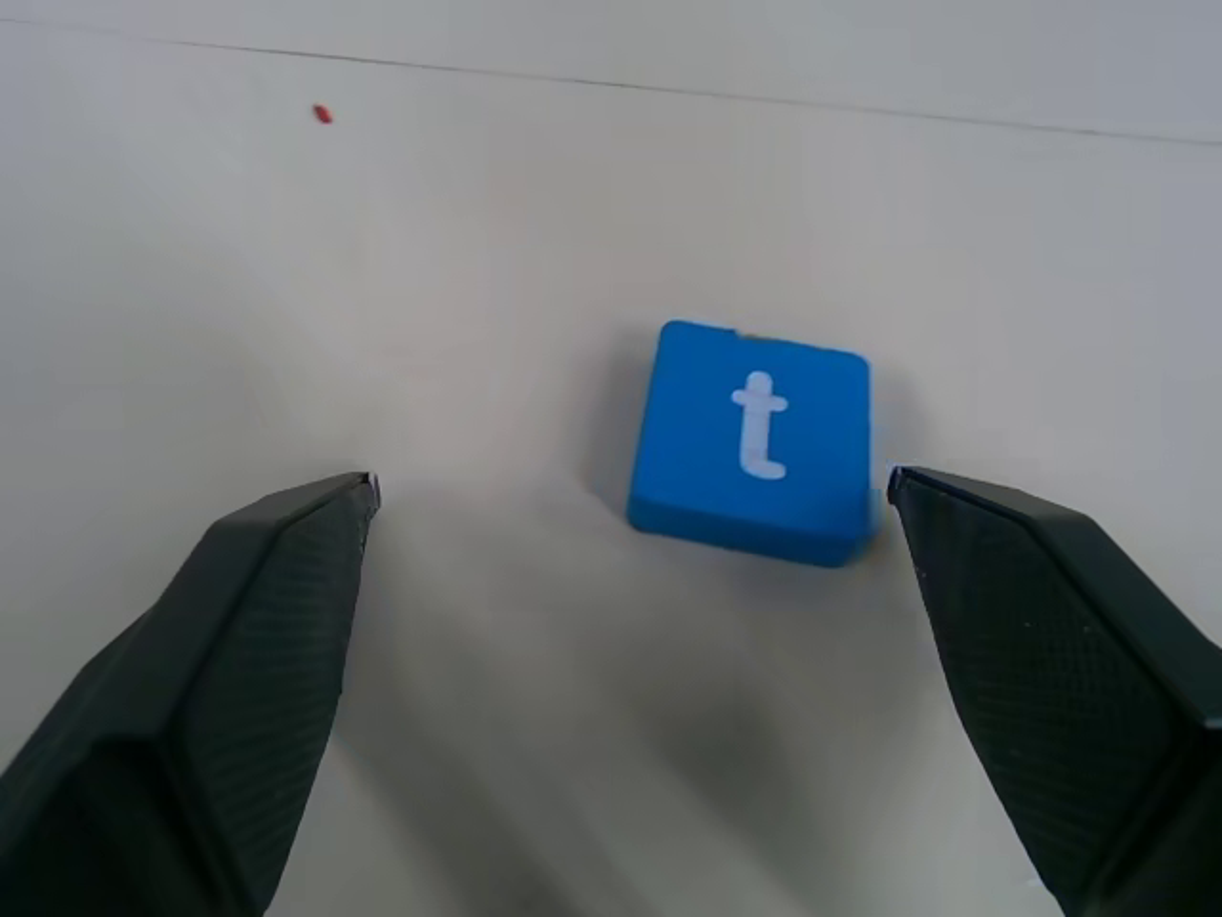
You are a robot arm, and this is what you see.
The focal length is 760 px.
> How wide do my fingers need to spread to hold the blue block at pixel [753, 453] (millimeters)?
Best guess: 31 mm.
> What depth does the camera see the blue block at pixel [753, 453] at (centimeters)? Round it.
About 10 cm.
